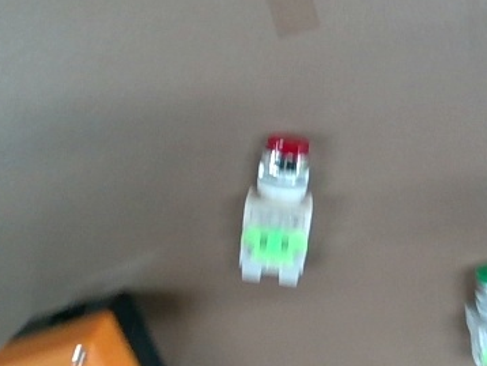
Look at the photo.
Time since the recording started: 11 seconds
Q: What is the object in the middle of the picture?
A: A push button switch
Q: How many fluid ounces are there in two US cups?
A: There are 16 US fluid ounces in two US cups.
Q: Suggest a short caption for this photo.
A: Small colourful parts on a plain surface
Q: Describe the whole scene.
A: A slightly blurry view shows a plain brownish-grey surface with a few objects spread across it. A white part with a red top and a bright green section lies near the middle, and a similar part with a green top is cut off at the right edge. An orange and black object is partly visible in the bottom left corner.
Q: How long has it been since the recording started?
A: It has been 11 seconds since the recording started.
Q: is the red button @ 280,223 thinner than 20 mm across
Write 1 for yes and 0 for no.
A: 0
